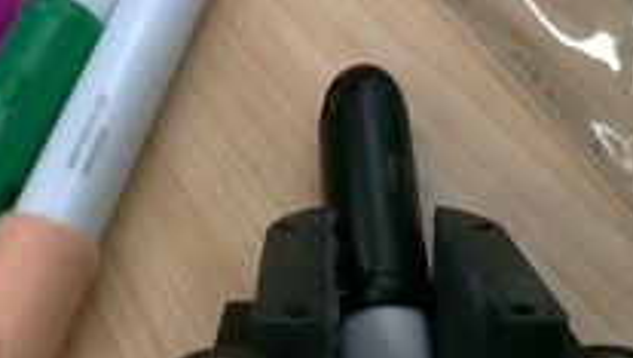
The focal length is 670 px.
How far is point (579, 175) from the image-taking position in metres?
0.124

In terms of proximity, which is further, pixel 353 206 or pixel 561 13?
pixel 561 13

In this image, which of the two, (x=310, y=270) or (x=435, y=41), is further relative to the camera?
(x=435, y=41)

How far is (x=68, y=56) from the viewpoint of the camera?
0.123 meters

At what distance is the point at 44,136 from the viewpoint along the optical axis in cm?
11.8

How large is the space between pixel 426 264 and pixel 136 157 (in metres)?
0.062

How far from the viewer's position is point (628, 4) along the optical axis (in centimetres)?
14.5

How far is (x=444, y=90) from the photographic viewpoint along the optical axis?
134 millimetres

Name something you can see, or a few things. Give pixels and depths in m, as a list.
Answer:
- black-capped marker (374,203): 0.097 m
- peach-capped marker (1,341): 0.094 m

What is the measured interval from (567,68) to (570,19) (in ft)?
0.044

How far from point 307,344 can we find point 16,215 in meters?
0.059

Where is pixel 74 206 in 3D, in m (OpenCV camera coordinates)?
(-0.038, 0.004, 0.106)

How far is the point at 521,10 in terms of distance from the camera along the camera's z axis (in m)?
0.144

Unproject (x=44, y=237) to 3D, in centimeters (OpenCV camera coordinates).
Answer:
(-4.2, 0.9, 10.2)

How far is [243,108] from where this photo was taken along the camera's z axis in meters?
0.133

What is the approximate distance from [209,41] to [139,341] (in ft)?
0.212

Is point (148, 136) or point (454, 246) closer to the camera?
point (454, 246)

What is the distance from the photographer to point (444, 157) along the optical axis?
126mm
